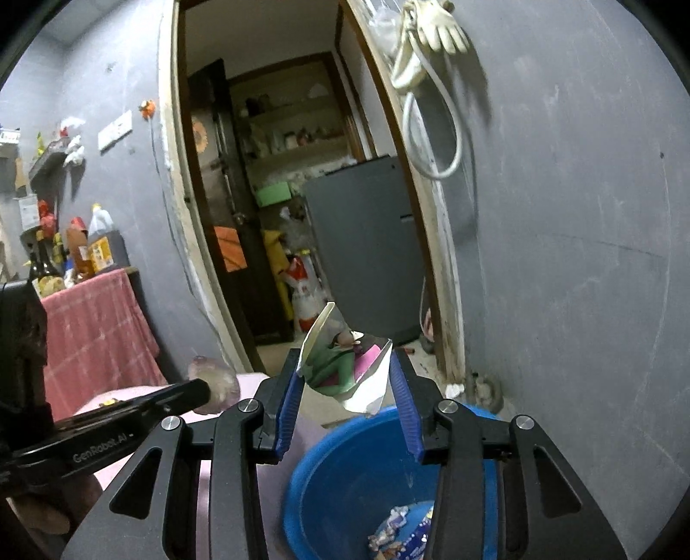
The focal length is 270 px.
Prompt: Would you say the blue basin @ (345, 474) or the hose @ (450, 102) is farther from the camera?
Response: The hose

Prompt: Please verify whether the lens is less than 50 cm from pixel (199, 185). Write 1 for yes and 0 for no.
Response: 0

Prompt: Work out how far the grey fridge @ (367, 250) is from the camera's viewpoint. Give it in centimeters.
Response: 111.0 cm

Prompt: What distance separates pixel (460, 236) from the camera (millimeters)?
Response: 731 mm

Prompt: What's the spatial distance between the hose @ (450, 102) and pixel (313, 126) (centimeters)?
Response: 156.0 cm

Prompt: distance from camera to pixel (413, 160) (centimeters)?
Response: 57.2 cm

